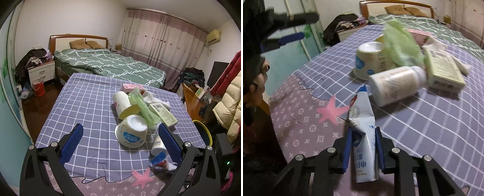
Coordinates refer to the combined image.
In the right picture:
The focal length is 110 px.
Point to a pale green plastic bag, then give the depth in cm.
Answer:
(400, 41), 17.4 cm

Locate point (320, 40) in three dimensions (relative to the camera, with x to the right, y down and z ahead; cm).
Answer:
(-77.5, -106.4, 163.3)

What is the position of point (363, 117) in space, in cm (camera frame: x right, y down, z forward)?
(0.0, 2.1, 11.3)

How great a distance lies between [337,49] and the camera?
0.338 meters

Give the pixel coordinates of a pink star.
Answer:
(331, 112)

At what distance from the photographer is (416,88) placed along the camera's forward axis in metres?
0.137

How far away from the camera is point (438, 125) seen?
120mm

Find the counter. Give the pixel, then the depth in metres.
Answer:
[450,129], 0.111 metres

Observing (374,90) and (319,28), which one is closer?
(374,90)

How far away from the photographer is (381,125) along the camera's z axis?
0.453 ft

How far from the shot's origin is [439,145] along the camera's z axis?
102 millimetres

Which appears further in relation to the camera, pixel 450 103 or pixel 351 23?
pixel 351 23

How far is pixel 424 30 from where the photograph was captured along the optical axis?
0.987 m

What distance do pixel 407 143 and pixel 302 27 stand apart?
1.420m

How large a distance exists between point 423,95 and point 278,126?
0.939 feet

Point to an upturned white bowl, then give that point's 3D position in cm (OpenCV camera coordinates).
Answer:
[368,60], at (0.9, -6.6, 17.8)

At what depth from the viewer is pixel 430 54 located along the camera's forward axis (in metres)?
0.190

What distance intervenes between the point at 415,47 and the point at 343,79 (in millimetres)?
176

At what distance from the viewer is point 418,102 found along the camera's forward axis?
152 millimetres

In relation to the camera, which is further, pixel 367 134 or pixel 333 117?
pixel 333 117

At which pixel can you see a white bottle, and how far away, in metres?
[396,84], 0.128 metres

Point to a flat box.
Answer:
(443, 70)

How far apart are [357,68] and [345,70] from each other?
4.4cm
